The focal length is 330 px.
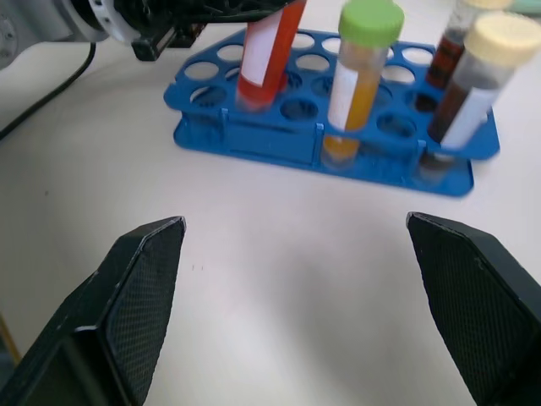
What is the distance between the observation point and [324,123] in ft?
0.757

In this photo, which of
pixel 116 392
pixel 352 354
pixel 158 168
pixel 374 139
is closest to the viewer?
pixel 116 392

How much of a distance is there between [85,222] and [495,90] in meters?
0.271

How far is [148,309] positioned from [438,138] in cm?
21.4

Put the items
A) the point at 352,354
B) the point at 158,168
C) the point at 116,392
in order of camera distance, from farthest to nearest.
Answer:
the point at 158,168 > the point at 352,354 > the point at 116,392

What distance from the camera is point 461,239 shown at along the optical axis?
74 mm

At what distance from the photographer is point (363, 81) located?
0.197 metres

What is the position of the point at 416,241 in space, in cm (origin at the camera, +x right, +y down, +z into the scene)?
(4.2, 1.1, 9.4)

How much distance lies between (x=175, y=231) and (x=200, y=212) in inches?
5.89

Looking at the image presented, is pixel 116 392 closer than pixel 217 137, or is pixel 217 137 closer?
pixel 116 392

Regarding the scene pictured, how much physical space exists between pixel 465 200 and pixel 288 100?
151mm

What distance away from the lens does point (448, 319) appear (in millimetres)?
78

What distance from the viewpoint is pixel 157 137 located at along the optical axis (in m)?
0.284

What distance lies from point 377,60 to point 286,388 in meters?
0.186

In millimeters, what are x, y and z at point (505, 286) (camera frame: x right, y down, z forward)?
(45, 15, 62)

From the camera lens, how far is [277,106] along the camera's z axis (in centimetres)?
24.2

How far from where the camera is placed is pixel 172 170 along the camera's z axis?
26.3 centimetres

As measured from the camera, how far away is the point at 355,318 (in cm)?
19.5

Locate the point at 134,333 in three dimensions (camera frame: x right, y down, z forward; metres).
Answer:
(-0.026, 0.025, 0.065)

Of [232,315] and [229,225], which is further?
[229,225]

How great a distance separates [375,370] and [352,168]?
0.141 metres

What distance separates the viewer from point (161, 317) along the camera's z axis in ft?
0.256

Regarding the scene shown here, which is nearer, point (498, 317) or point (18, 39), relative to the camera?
point (498, 317)
